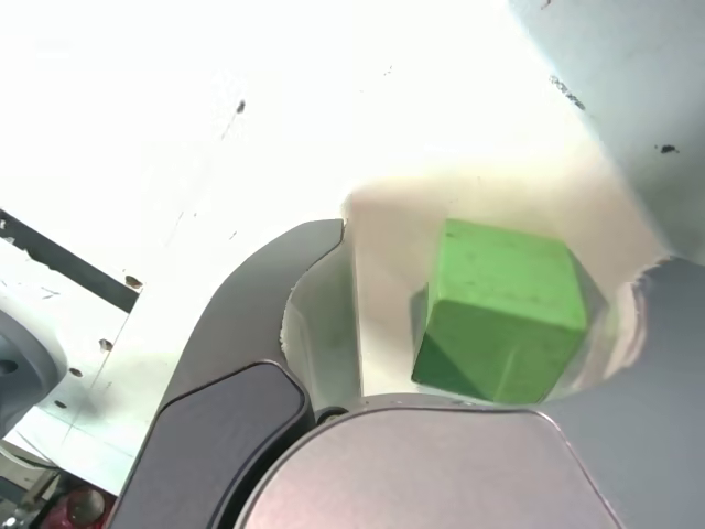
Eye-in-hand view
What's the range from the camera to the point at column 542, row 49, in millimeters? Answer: 108 millimeters
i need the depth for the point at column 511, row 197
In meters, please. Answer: 0.134 meters
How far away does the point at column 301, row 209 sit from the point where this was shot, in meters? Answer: 0.155 meters
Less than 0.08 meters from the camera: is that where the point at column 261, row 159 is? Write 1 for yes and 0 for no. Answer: 0
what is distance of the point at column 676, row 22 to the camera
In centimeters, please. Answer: 9.9 centimeters
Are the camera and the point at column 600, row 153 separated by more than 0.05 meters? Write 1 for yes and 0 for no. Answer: 1
